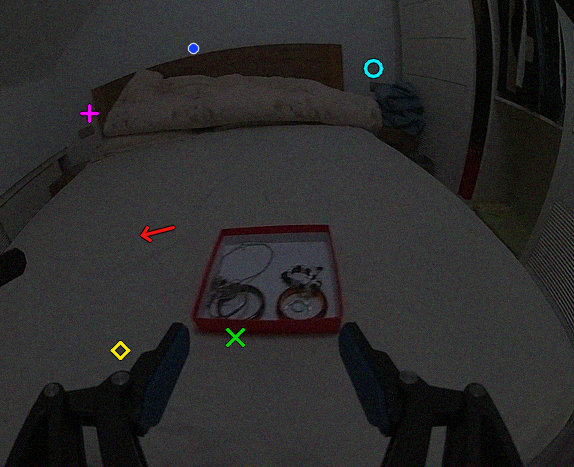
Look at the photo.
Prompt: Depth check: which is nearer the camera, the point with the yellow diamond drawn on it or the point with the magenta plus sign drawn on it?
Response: the point with the yellow diamond drawn on it

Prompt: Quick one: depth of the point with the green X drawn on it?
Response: 32.8 centimetres

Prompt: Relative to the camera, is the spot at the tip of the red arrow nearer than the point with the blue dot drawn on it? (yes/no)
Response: yes

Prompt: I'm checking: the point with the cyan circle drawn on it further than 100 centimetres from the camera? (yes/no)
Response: yes

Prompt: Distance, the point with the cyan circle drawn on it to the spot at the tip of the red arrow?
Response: 190.8 centimetres

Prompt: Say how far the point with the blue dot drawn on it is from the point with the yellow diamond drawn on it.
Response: 182.1 centimetres

